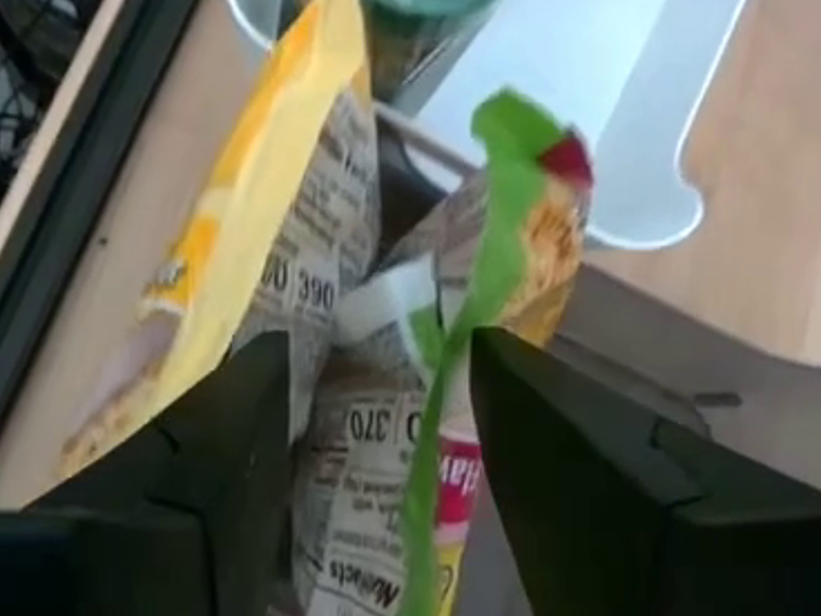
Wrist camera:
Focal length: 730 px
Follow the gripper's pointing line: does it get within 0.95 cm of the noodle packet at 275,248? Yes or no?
No
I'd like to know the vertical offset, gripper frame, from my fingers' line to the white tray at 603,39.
2.9 cm up
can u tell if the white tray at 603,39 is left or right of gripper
Right
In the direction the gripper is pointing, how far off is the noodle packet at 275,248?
0.9 cm
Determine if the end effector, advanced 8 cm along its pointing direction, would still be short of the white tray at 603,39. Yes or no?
Yes
